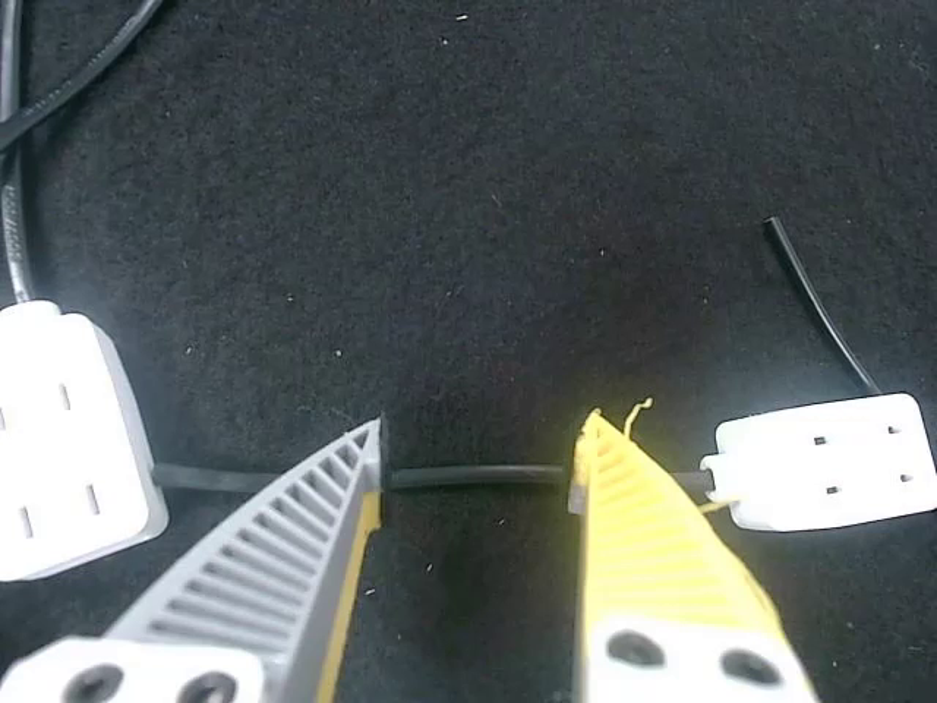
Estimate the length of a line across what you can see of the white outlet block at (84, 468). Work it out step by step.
Real size ≈ 5.3 cm
Edges: (84, 317), (84, 561)
Apparent size = 561 − 317 = 244 px
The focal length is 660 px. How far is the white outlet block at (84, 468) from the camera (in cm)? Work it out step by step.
Depth = focal length × real size / apparent size = 660 × 5.3 / 244 = 14.3 cm
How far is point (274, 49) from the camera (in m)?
0.201
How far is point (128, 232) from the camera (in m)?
0.176
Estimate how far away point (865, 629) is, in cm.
17.3
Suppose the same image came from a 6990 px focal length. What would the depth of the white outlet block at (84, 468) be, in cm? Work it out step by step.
Depth = focal length × real size / apparent size = 6990 × 5.3 / 244 = 151.8 cm
